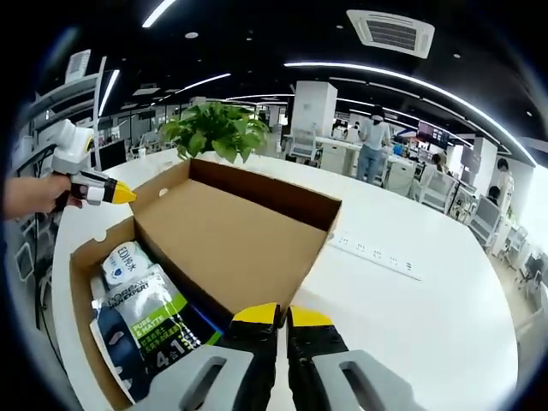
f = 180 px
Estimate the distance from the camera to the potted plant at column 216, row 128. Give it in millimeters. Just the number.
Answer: 482
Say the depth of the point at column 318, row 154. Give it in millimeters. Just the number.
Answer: 3038
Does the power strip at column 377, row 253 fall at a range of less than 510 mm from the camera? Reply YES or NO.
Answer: YES
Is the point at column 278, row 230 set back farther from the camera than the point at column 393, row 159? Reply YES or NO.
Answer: NO
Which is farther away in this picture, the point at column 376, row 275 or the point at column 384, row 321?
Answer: point at column 376, row 275
